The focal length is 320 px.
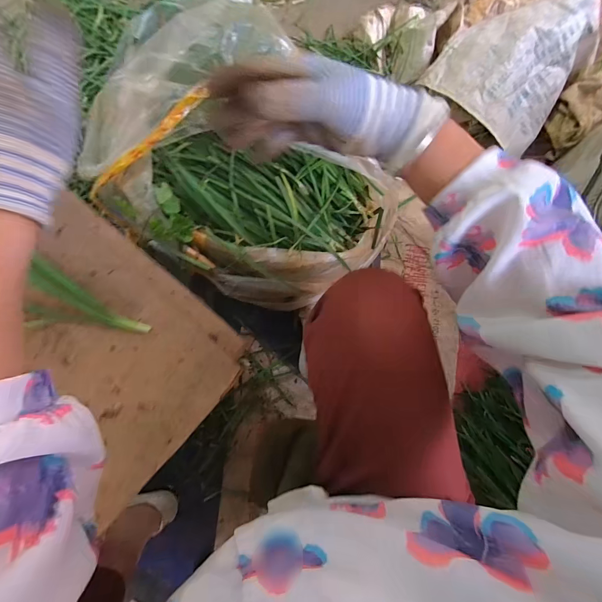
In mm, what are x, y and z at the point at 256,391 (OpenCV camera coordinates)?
(-107, 215, 770)

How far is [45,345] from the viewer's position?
373 mm

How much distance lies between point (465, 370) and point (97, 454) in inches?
31.17

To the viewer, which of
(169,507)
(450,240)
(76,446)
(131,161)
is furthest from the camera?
(169,507)

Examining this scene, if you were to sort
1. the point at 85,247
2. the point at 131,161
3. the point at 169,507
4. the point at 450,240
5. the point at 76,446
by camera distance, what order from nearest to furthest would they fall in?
the point at 76,446 → the point at 450,240 → the point at 85,247 → the point at 131,161 → the point at 169,507

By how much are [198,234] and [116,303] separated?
0.222 metres

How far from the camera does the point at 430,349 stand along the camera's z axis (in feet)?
1.033

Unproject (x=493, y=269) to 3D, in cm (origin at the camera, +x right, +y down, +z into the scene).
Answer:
(15.1, -2.5, 24.9)

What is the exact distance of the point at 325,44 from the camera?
0.833 meters

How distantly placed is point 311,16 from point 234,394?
3.361 ft

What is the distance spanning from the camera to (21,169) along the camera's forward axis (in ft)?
0.574

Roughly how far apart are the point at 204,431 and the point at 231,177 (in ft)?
1.883

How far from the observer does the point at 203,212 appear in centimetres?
57.5

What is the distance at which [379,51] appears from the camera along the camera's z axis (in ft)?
2.625

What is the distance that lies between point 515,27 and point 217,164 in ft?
2.620

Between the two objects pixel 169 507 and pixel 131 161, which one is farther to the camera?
pixel 169 507

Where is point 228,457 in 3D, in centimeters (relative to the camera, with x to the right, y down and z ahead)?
(-17.2, 36.9, 76.7)

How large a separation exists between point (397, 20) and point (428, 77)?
0.851 feet

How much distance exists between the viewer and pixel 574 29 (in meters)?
0.751

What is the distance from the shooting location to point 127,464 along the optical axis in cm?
38.5

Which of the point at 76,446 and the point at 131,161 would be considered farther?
the point at 131,161

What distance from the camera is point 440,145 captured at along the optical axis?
9.36 inches

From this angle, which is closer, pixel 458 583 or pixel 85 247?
pixel 458 583
